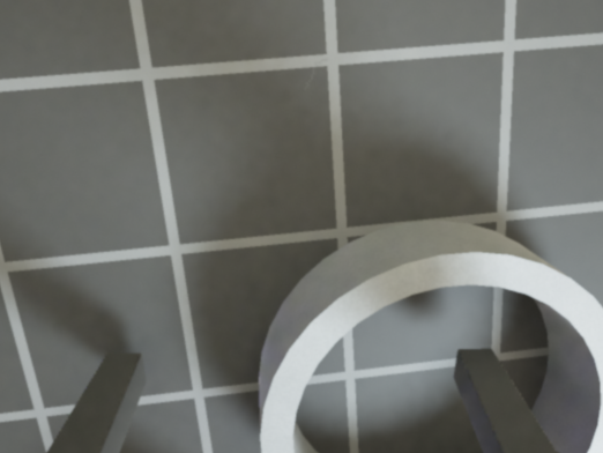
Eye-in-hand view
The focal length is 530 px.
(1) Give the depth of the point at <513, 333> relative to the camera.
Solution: Roughly 5.8 inches.
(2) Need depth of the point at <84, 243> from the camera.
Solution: 5.1 inches or so.
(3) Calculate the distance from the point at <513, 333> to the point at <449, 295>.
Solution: Around 0.9 inches.
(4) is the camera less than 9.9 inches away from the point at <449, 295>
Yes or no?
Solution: yes
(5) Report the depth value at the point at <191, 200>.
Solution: The depth is 5.1 inches.
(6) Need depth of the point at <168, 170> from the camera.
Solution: Maybe 4.9 inches.
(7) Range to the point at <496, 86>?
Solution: About 5.0 inches from the camera.
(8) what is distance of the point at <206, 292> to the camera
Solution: That's 5.3 inches.
